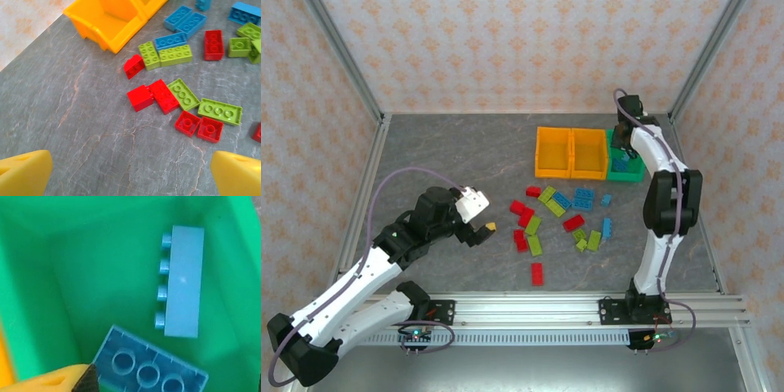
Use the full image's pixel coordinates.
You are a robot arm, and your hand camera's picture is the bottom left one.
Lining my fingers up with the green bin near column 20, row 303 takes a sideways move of 65 millimetres to the left.
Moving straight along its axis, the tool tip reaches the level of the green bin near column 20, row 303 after 41 millimetres.
